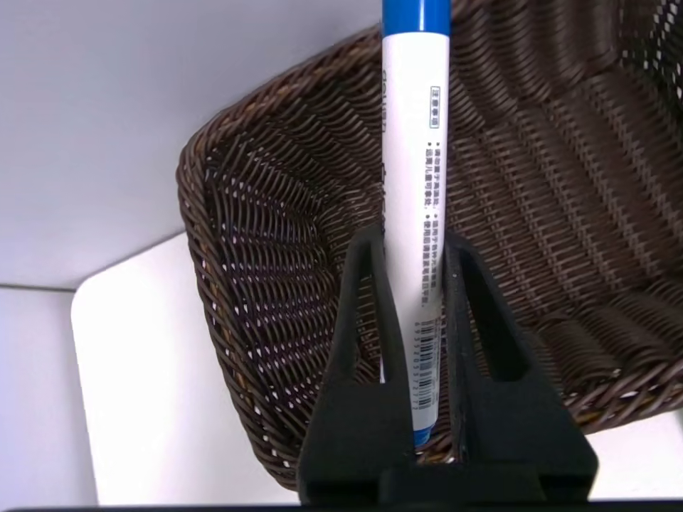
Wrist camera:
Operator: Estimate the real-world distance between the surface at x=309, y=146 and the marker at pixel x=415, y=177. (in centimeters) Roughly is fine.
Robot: 17cm
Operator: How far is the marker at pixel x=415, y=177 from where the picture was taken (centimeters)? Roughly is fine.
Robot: 11cm
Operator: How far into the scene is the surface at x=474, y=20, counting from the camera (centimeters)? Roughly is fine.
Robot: 21cm
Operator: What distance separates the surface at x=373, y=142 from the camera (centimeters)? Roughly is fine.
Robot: 28cm
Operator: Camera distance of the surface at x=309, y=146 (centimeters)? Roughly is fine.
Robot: 27cm
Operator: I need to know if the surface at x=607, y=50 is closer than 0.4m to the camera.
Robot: yes
